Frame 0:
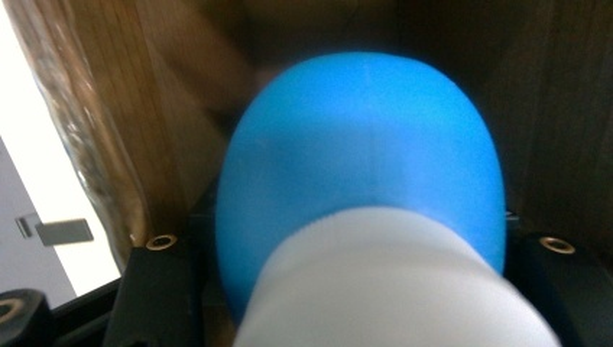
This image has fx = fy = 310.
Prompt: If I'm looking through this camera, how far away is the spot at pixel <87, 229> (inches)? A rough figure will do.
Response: Around 10 inches.

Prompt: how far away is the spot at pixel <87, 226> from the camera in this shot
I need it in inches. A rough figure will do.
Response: Around 10 inches.

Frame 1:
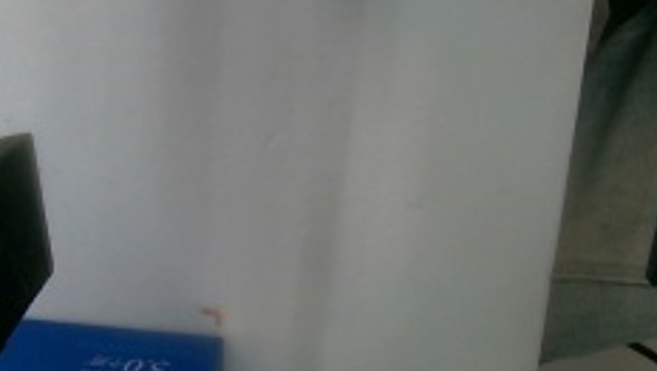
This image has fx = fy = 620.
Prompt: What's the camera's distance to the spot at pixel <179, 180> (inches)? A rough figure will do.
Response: Around 10 inches.

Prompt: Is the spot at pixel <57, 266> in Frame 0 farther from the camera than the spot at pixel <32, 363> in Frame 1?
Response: Yes.

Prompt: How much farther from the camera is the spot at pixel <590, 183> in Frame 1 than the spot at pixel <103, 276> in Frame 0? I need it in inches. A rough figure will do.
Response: 4 inches.

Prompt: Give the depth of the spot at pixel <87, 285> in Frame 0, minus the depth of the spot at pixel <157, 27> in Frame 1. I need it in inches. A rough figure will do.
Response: 2 inches.

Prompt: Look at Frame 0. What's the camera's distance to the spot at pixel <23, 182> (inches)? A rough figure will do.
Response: Around 10 inches.

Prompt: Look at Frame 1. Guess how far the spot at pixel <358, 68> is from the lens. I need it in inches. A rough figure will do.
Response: Around 10 inches.

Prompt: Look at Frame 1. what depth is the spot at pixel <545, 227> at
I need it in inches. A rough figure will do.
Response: Around 10 inches.

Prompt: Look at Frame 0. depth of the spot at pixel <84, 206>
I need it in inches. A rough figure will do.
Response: Around 10 inches.

